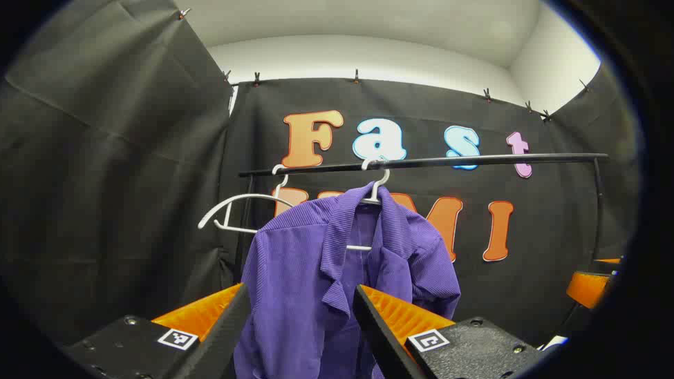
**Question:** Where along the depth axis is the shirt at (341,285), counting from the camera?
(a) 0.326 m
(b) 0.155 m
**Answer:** a

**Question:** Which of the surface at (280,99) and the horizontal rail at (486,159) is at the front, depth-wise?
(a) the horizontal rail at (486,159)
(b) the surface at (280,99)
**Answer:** a

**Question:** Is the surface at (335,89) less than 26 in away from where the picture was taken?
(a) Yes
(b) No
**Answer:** b

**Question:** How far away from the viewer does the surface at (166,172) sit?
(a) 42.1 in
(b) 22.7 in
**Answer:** b

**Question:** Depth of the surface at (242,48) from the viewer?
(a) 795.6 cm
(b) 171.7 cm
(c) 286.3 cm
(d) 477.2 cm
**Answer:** b

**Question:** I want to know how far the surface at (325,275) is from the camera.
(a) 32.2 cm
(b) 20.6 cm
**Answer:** a

